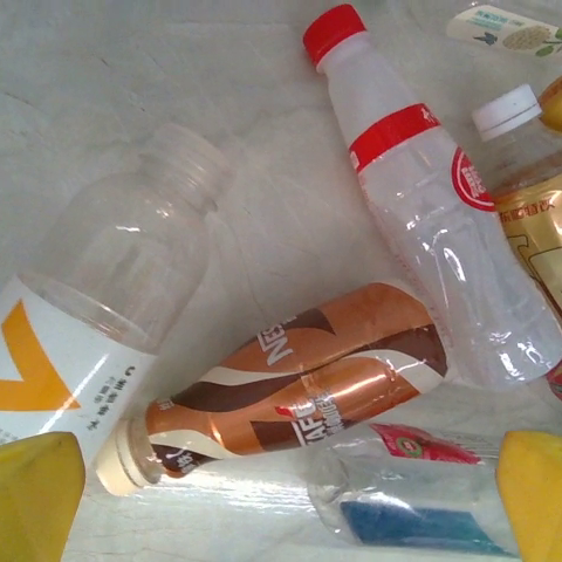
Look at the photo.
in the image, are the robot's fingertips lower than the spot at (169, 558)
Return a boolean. False
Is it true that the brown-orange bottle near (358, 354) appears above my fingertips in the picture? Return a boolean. True
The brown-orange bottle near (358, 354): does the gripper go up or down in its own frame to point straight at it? Down
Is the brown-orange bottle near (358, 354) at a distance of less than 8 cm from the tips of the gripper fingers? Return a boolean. False
